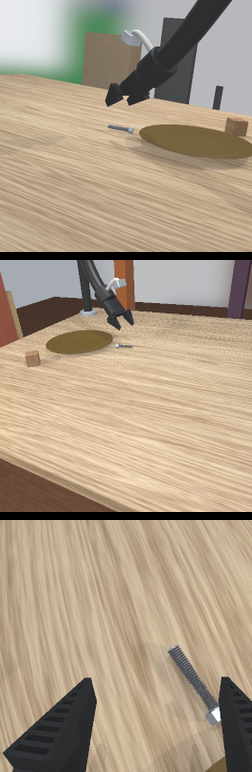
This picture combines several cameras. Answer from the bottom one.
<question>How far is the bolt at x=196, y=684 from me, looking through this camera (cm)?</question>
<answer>approx. 19cm</answer>
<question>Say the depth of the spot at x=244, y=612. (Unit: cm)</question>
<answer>approx. 21cm</answer>
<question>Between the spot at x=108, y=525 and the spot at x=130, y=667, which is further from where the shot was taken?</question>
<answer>the spot at x=108, y=525</answer>
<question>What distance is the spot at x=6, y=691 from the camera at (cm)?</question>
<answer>approx. 23cm</answer>
